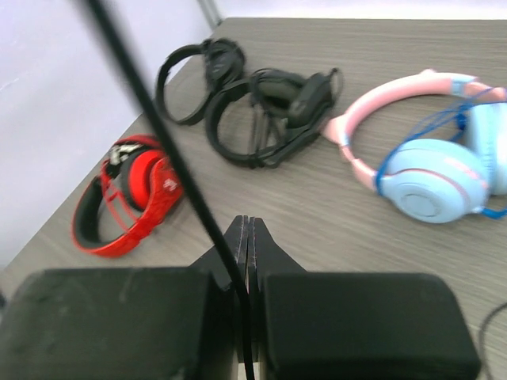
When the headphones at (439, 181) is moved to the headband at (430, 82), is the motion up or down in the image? up
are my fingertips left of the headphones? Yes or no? yes
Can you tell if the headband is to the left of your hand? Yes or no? no
